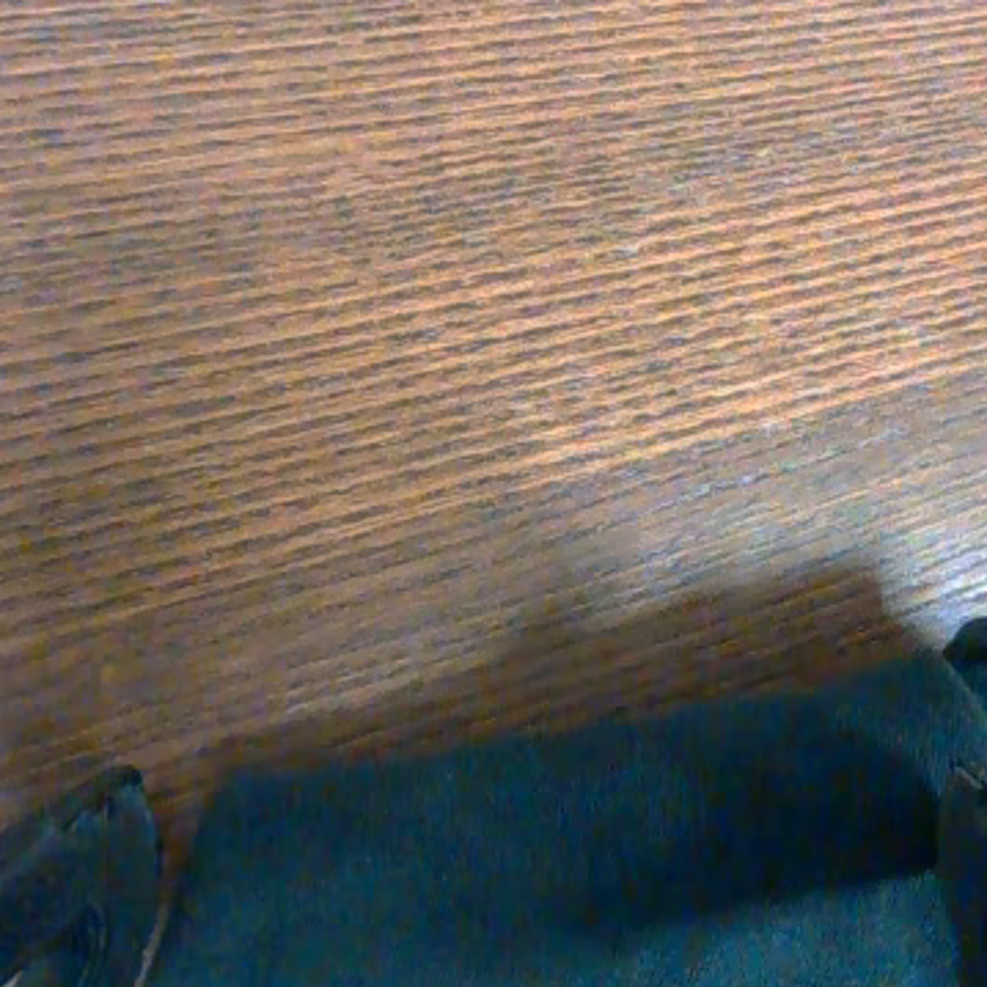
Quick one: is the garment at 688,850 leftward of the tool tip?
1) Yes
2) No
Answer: 2
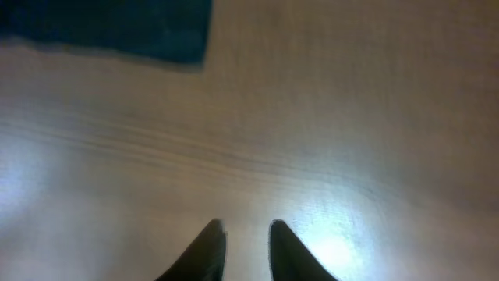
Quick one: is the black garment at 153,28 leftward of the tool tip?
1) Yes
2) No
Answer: 1
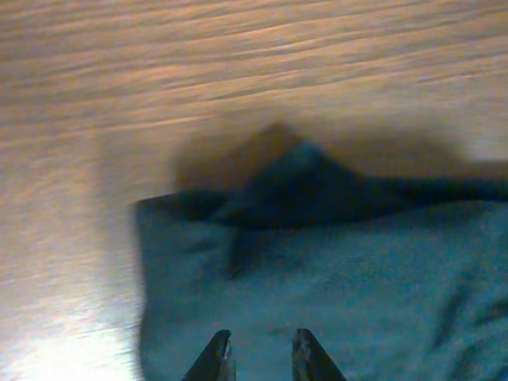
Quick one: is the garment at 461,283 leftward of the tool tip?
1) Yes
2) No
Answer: 2
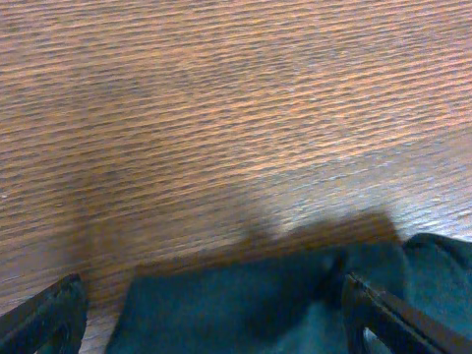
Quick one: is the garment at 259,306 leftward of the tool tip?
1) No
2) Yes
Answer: 1
